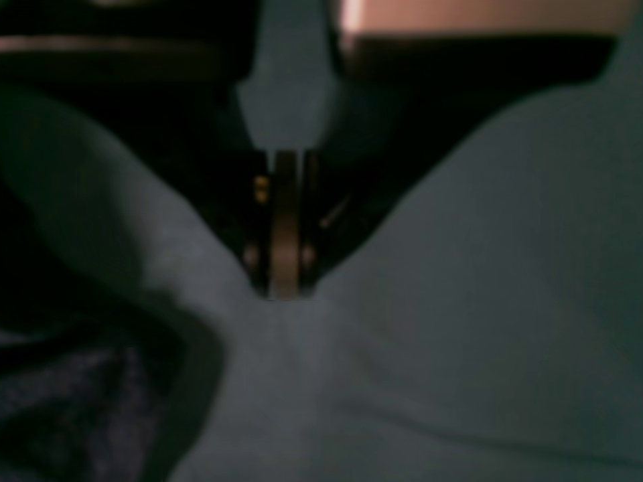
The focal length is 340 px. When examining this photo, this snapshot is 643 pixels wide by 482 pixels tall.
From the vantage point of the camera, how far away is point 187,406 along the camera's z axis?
0.363ft

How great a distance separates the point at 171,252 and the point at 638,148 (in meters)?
0.184

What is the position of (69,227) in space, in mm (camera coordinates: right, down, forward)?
(-90, -5, 120)

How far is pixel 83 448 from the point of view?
10.5cm

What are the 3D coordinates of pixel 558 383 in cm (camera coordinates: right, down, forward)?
(7.7, 4.7, 12.5)

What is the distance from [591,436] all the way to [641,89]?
0.449 ft

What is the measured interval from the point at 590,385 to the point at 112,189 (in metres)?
0.179

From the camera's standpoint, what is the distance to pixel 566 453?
0.393 feet

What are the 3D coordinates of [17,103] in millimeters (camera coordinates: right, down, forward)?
(-117, -53, 128)

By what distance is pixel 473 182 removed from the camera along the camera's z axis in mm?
138

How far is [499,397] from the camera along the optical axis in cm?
12.2

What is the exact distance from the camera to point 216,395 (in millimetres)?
111

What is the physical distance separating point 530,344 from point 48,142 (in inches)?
7.35

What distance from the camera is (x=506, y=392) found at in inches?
4.81

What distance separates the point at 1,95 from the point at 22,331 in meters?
0.092

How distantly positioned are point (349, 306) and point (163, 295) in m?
0.067

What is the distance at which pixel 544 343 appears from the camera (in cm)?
12.6

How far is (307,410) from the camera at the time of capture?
11.3 cm
